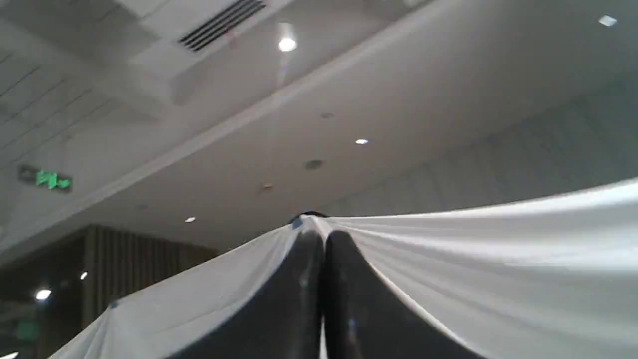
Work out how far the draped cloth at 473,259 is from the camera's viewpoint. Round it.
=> 42in
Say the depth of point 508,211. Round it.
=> 43in
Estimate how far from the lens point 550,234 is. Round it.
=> 40in
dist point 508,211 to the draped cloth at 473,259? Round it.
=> 6in
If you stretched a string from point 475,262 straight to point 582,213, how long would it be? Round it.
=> 10in
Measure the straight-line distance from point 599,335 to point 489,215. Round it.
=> 13in
